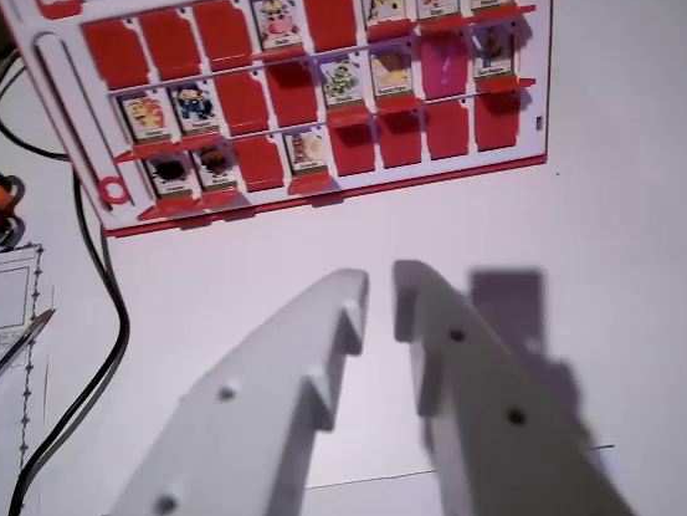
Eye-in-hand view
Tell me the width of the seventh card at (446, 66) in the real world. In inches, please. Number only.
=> 1.1
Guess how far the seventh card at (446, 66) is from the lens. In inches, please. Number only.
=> 10.3
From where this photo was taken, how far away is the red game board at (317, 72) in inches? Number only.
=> 10.3
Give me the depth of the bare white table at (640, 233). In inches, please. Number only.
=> 10.9
